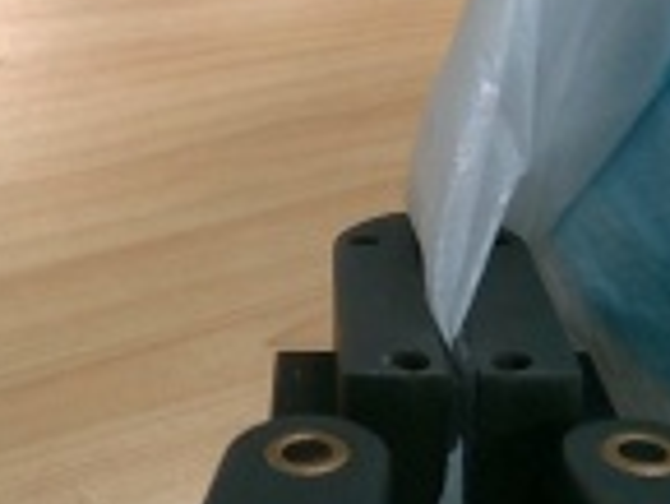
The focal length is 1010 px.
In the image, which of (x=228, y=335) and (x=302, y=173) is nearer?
(x=228, y=335)

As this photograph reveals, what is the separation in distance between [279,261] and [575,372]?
0.760ft

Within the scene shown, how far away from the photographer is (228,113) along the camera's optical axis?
0.354 meters

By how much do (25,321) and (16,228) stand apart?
0.033 m

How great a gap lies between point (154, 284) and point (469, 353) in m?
0.211

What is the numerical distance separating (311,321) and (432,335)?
0.210 metres

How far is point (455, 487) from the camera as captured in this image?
86mm

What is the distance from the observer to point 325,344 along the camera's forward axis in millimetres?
296

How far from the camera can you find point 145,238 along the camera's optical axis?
0.303 metres

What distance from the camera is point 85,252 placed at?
0.960ft

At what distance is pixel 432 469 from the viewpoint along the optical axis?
0.085 metres

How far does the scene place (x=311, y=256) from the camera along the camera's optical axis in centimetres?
32.0

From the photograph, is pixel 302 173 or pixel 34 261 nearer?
pixel 34 261

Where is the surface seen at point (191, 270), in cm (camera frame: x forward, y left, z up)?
(30.0, 4.2, -0.6)

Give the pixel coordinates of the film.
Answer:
[469, 275]

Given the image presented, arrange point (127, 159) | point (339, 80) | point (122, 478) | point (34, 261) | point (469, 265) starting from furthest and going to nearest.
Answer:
point (339, 80), point (127, 159), point (34, 261), point (122, 478), point (469, 265)

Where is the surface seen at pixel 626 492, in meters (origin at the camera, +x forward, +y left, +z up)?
(0.070, -0.021, -0.017)

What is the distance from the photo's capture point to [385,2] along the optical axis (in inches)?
17.09
